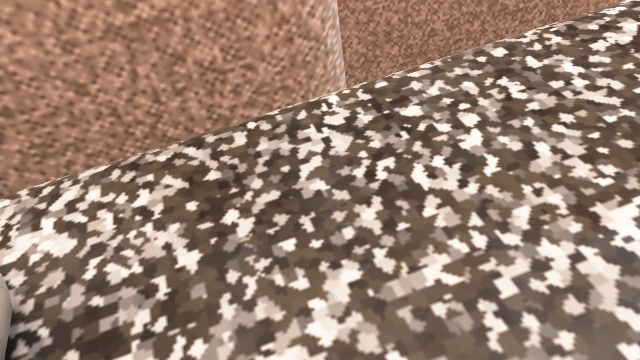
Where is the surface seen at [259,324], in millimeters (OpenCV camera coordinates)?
(-16, 39, 128)

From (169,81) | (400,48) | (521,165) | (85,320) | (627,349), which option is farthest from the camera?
(400,48)

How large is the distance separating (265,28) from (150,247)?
28.6cm

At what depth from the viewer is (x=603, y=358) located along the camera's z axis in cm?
11.0

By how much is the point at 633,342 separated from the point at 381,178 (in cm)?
8.3

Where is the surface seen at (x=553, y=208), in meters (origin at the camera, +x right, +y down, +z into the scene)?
(0.071, 0.009, 0.142)

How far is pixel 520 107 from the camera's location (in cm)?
17.8

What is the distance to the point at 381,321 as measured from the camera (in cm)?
12.4

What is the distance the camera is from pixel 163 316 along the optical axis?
13.4 cm

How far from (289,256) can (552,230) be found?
7.8cm

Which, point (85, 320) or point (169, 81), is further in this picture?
point (169, 81)

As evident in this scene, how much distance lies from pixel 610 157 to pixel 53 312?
18.1 centimetres

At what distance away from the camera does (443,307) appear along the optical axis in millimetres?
124

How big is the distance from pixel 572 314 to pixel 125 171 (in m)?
0.158

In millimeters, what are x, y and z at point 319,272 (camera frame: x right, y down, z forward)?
(0, 27, 137)

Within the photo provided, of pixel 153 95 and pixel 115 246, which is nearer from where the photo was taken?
pixel 115 246

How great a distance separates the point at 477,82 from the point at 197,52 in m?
0.266

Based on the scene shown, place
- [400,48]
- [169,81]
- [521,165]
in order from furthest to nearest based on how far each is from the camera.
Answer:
1. [400,48]
2. [169,81]
3. [521,165]

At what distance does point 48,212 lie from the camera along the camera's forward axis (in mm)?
171

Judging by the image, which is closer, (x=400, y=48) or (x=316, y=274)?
(x=316, y=274)

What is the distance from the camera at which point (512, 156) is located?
0.160 metres

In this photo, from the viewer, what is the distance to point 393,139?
17.4 cm

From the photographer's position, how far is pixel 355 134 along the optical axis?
0.589ft
